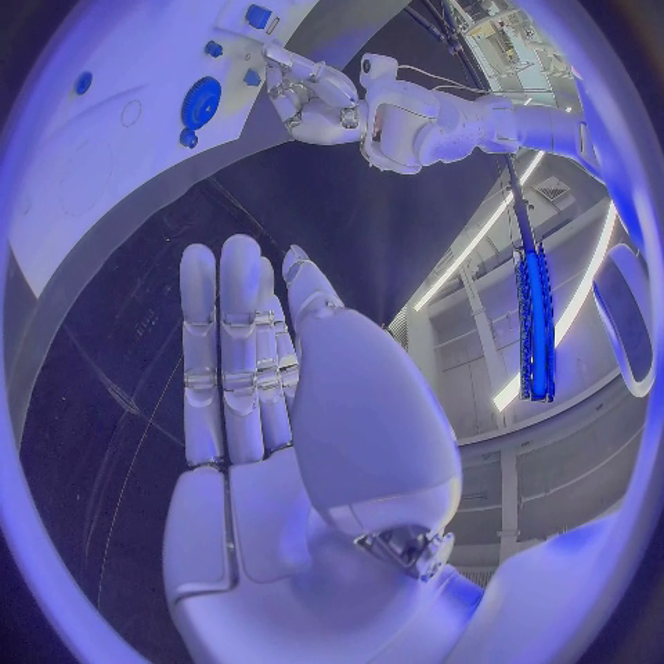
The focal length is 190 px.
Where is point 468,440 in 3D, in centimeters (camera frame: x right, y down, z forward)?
(122.6, 75.5, 122.4)

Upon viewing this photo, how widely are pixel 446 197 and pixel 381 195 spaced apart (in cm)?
47.4

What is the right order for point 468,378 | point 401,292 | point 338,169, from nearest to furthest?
point 338,169, point 401,292, point 468,378

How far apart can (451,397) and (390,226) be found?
2307 millimetres

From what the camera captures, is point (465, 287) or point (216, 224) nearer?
point (216, 224)

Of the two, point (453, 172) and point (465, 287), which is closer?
point (453, 172)

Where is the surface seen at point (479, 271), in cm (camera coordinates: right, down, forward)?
(245.6, -76.2, 233.2)

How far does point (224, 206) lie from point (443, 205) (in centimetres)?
130.9

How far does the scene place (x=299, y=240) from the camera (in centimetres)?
103.6

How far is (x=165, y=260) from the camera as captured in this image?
1.880 ft

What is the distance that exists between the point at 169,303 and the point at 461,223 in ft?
5.72

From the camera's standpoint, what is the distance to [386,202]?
971mm

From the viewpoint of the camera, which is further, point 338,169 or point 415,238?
point 415,238

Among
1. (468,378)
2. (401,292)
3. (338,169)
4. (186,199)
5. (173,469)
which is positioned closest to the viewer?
(173,469)

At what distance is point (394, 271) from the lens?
124.9cm

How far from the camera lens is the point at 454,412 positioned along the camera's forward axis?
2.19m

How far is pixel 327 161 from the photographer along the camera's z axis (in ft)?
2.68

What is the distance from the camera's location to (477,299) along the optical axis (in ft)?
6.59

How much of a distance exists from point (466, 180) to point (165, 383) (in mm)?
1842

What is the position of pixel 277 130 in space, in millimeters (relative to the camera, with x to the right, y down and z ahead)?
(-141, -468, 413)

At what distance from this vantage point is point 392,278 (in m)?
1.28

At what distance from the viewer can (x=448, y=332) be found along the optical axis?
2.53 m

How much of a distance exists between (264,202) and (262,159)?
0.19m
